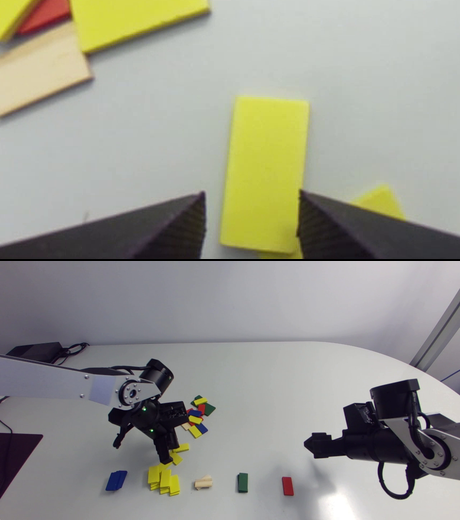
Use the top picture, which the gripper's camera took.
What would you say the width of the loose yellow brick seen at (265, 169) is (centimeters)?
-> 2.1 centimeters.
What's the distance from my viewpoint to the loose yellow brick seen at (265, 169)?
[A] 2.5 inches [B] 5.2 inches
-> B
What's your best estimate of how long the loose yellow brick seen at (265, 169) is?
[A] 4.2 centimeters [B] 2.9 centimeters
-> A
